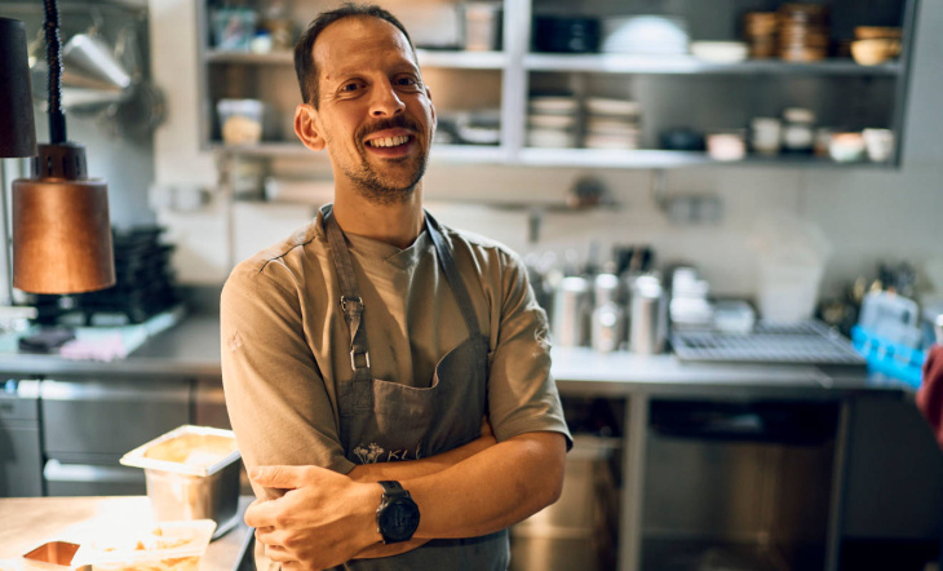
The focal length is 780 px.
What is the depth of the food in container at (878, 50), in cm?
277.3
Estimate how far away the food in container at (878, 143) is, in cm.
283.6
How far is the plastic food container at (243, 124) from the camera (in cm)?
293.8
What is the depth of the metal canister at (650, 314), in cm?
286.3
